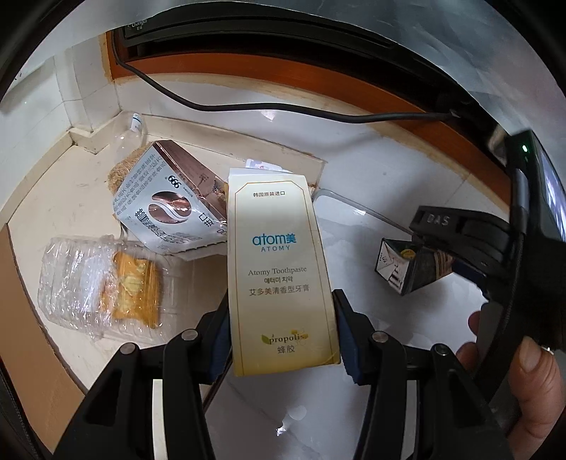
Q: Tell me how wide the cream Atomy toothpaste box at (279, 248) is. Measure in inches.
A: 1.9in
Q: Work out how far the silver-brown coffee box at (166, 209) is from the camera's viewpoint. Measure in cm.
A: 19.3cm
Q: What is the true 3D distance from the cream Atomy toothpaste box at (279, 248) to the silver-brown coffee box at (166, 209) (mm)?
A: 144mm
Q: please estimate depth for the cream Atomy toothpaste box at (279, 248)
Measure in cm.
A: 11.1cm
